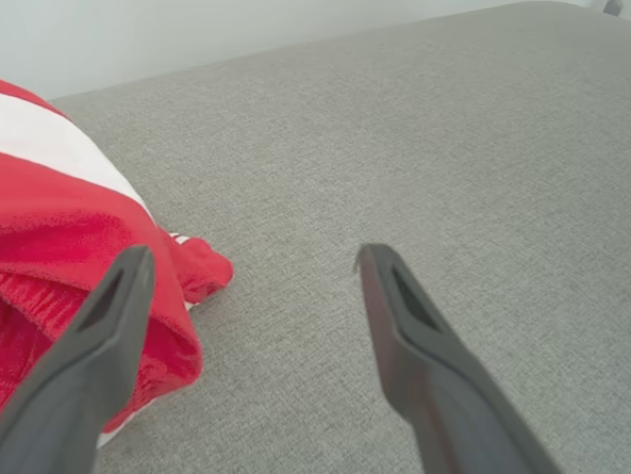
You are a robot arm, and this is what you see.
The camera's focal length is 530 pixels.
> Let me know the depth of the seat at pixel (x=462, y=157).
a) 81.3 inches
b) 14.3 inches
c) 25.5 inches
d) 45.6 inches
b
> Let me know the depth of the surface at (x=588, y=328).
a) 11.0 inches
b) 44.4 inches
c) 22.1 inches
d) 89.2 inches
a
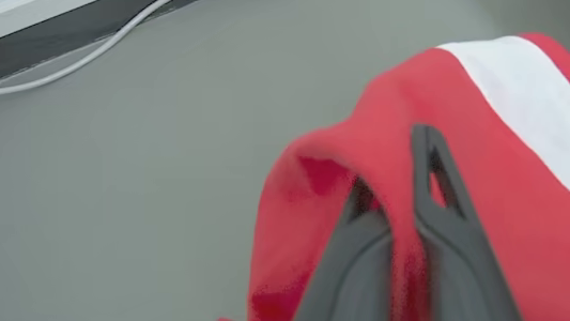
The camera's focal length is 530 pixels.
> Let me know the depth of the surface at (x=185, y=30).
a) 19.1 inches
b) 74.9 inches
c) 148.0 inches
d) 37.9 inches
a
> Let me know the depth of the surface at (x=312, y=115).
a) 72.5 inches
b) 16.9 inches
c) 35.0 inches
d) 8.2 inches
b
